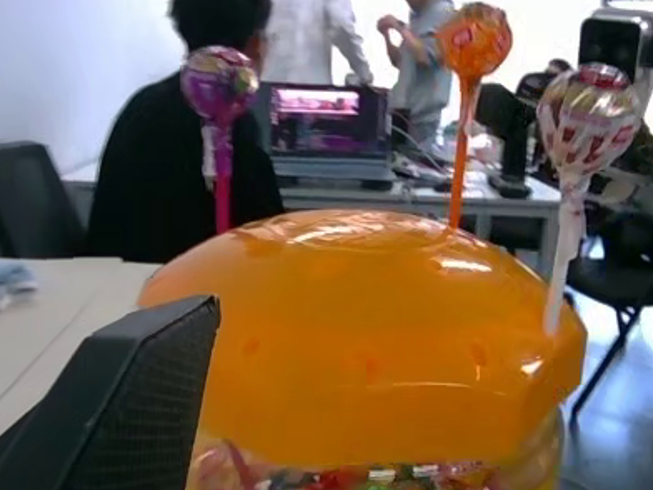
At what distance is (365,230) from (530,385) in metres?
0.073

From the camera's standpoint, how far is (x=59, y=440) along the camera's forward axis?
0.063 m

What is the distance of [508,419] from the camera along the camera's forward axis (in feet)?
0.514

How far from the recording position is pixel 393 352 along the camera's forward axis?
0.159 meters

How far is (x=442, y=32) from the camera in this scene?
0.889 ft

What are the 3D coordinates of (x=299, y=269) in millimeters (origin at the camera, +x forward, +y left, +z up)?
(186, 7, -7)

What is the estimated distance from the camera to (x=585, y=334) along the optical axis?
7.31 inches

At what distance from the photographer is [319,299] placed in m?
0.174

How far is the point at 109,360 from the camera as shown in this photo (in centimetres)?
7.4

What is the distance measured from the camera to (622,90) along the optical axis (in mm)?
168

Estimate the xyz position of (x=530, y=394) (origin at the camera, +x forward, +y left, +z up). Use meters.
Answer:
(0.159, -0.051, -0.037)

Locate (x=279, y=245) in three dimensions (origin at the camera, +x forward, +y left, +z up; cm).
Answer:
(20.2, 1.4, 0.0)

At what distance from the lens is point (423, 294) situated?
17.1 centimetres
